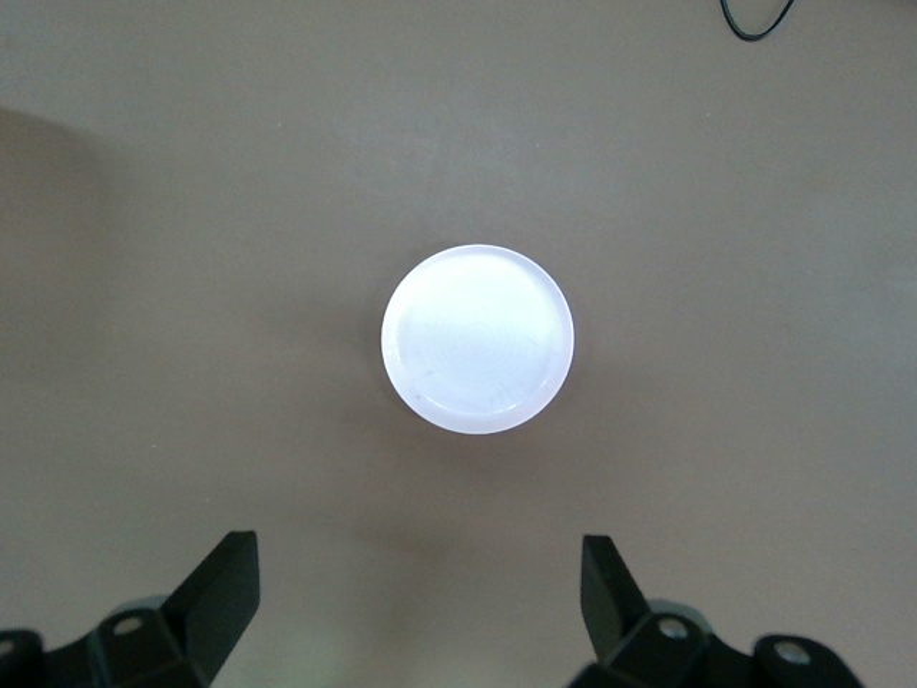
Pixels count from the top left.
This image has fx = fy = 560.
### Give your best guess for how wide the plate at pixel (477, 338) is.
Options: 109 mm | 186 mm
186 mm

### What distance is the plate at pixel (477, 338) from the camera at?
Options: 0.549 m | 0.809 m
0.549 m

